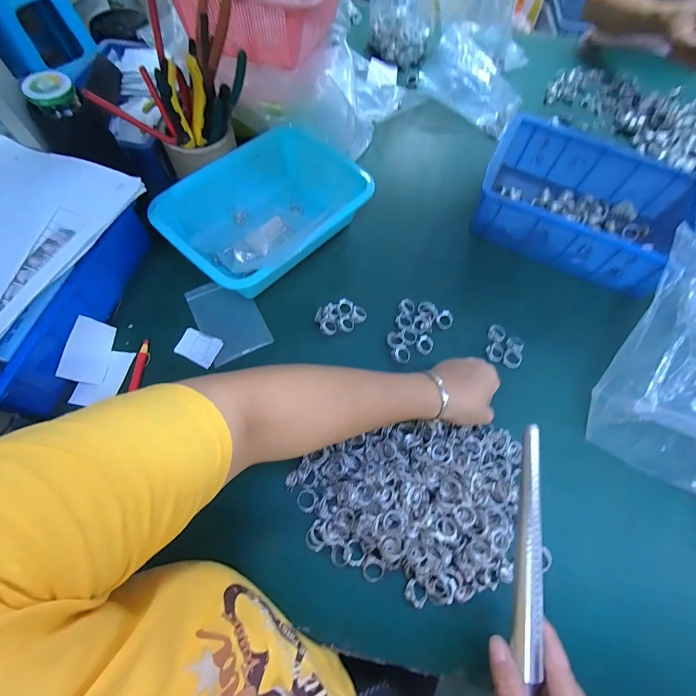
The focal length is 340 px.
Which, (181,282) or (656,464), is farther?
(181,282)

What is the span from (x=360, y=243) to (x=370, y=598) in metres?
0.454

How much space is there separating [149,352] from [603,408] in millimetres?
568

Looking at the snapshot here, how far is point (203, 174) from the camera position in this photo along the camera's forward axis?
0.476 meters

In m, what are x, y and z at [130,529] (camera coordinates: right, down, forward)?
(-0.099, 0.083, 0.156)

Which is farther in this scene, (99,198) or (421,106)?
(421,106)

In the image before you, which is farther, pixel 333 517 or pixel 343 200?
pixel 343 200

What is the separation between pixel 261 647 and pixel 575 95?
101.4 cm

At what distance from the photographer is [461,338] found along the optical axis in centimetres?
46.5

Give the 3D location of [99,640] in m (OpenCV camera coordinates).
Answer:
(-0.101, 0.119, 0.139)

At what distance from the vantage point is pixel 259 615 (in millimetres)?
235

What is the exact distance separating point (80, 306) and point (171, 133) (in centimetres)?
26.7

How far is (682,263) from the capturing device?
41.9cm

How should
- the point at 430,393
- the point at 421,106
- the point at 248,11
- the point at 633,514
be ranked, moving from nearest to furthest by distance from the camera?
the point at 430,393, the point at 633,514, the point at 248,11, the point at 421,106

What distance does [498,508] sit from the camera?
1.165ft

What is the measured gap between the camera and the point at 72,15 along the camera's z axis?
4.622 ft

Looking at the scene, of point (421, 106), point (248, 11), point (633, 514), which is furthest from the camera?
point (421, 106)

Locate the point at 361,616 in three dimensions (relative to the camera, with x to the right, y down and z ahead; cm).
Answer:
(1.3, 25.7, 32.6)

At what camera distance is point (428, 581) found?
1.092 ft

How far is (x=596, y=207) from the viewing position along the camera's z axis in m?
0.555

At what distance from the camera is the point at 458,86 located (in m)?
0.674

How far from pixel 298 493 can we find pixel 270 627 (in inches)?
5.36

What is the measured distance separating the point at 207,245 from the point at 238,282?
108 mm
